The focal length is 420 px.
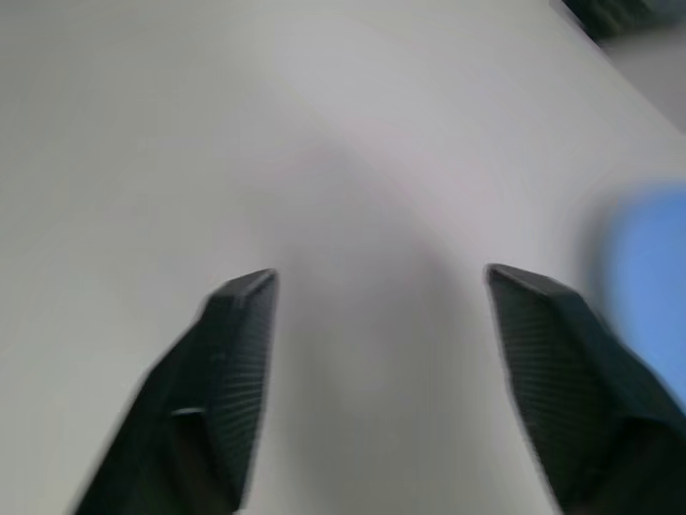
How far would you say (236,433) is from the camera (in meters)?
0.068

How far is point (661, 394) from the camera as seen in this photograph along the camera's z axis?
0.060 m

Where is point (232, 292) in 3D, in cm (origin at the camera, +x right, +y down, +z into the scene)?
(-2.0, 0.7, 8.0)

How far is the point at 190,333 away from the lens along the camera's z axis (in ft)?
0.228

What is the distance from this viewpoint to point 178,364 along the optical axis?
2.55 inches

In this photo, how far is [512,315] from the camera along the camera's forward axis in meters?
0.087

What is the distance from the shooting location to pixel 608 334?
6.6 centimetres

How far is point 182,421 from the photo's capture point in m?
0.059

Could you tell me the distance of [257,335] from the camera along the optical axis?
0.081m

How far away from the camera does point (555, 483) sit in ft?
0.227

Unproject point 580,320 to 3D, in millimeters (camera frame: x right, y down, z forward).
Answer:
(39, 10, 68)
